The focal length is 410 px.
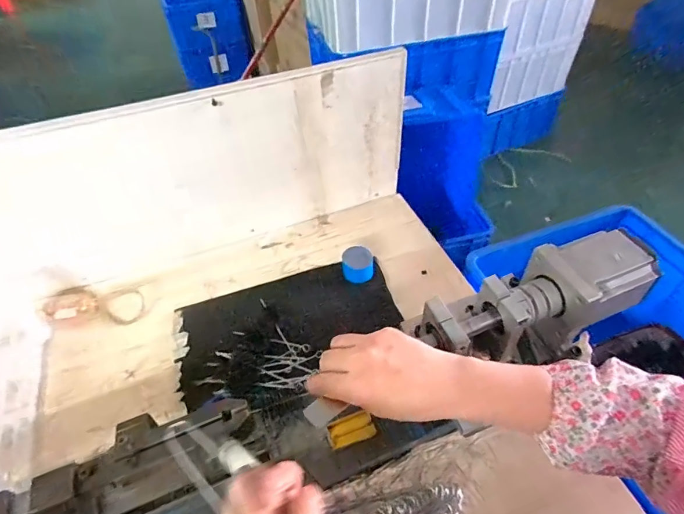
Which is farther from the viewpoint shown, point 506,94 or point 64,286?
point 506,94

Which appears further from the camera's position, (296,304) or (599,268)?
(296,304)

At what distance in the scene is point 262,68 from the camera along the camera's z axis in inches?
85.21

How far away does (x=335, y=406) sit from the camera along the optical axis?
352 mm

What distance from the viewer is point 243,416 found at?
1.201ft

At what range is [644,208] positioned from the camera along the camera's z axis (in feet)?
6.711

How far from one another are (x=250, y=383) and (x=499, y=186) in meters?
1.836

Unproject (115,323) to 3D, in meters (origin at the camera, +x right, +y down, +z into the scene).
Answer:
(-0.339, 0.100, 0.633)

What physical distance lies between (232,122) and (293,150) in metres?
0.108

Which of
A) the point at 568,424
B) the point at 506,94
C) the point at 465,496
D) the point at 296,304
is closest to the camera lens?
the point at 568,424

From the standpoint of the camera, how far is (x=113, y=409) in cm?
54.9

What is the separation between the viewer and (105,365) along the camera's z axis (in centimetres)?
59.3

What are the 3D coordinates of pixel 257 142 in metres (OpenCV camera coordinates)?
(-0.126, -0.170, 0.627)

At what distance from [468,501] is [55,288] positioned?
0.680 m

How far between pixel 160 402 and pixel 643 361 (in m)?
0.800

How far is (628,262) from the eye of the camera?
1.413 feet

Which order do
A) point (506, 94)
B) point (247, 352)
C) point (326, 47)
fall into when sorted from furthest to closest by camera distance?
point (506, 94) > point (326, 47) > point (247, 352)

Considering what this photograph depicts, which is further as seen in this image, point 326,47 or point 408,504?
point 326,47

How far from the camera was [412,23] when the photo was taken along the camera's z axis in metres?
1.277

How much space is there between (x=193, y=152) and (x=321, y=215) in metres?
0.250

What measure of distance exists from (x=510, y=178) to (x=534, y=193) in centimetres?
18.1

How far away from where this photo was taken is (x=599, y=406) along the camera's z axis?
1.024ft

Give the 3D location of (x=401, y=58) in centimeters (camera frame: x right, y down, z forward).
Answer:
(8.9, -29.5, 62.3)
